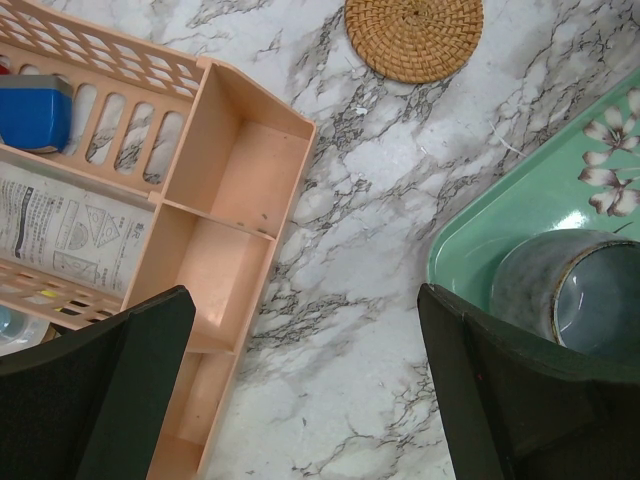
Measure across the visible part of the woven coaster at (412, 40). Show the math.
Real size ≈ 9.9 cm
Edges: (351, 41), (478, 41)
Size in the image = 478 − 351 = 127 px
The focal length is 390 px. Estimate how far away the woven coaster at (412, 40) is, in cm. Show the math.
Distance from the camera = focal length × real size / size in the image = 390 × 9.9 / 127 = 30.4 cm
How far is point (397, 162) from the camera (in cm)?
30.3
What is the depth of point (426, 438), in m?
0.294
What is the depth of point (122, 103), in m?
0.303
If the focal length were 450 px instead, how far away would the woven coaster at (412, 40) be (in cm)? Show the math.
Distance from the camera = focal length × real size / size in the image = 450 × 9.9 / 127 = 35.1 cm
